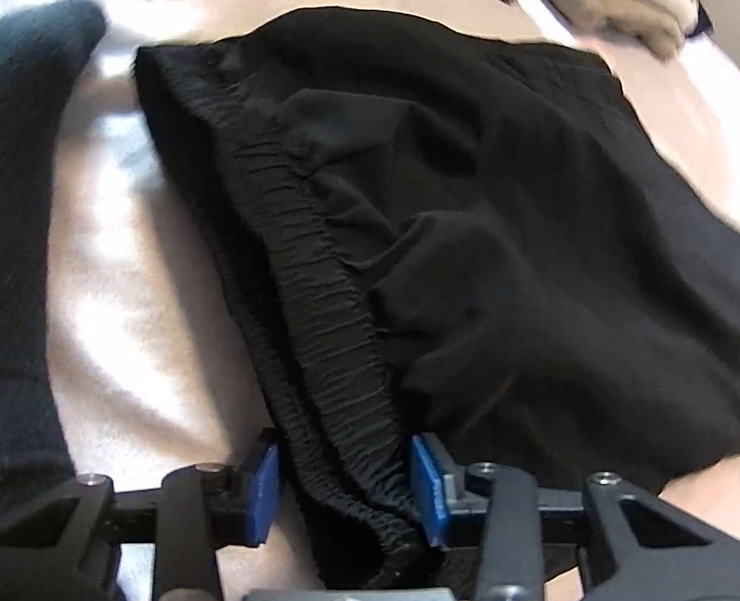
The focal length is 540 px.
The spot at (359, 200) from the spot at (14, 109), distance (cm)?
Roughly 10.5 cm.

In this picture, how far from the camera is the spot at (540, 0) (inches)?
Estimated at 16.9 in.

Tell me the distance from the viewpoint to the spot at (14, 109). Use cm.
Somewhere near 12.6 cm.

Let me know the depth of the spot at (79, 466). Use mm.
Around 127 mm.

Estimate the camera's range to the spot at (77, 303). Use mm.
It's roughly 146 mm from the lens.

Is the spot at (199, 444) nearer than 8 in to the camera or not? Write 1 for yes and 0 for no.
1

